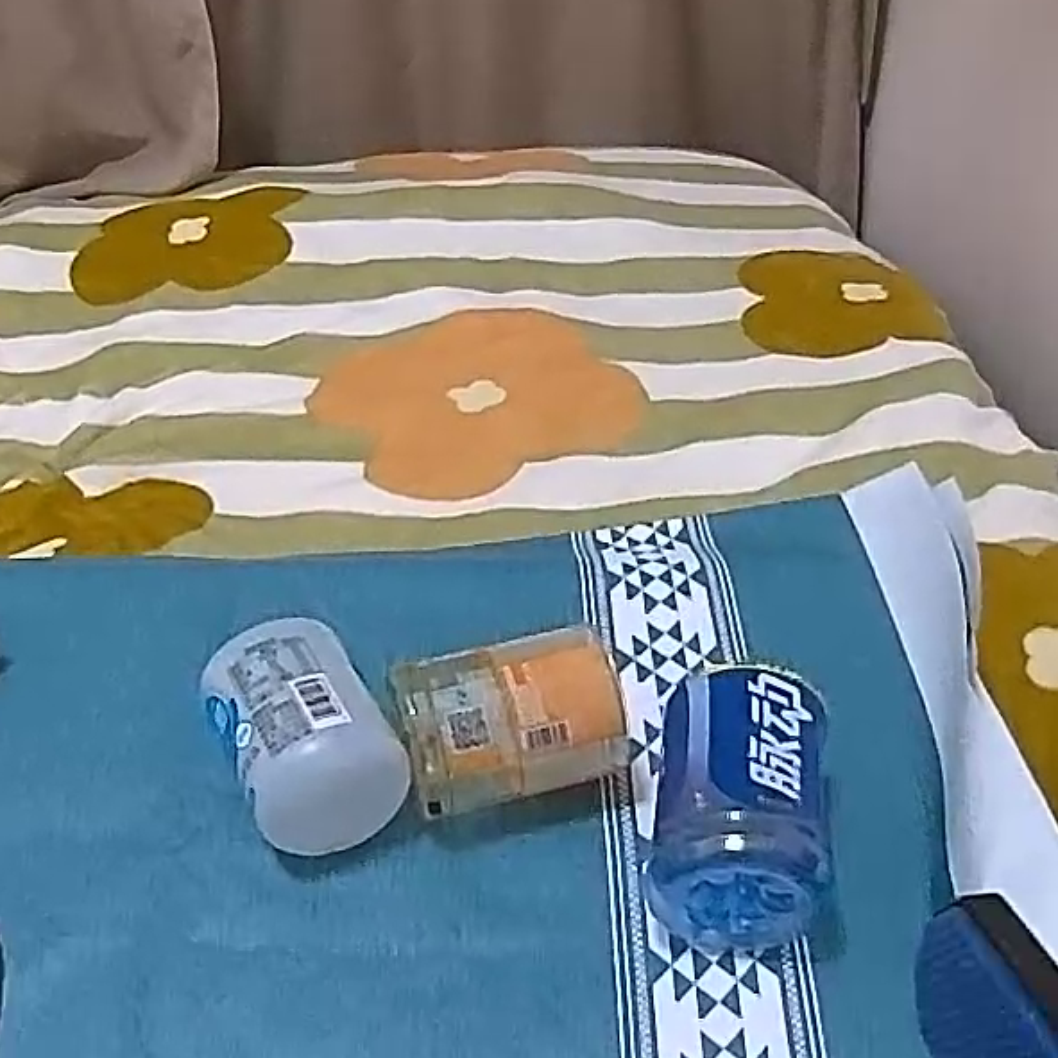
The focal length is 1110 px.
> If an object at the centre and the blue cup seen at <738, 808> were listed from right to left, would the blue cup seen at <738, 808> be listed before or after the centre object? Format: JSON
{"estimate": "before"}
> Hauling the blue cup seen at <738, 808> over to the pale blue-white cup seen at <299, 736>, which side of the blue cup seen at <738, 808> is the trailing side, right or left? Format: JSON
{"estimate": "right"}
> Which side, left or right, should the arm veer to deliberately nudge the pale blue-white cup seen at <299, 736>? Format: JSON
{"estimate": "left"}
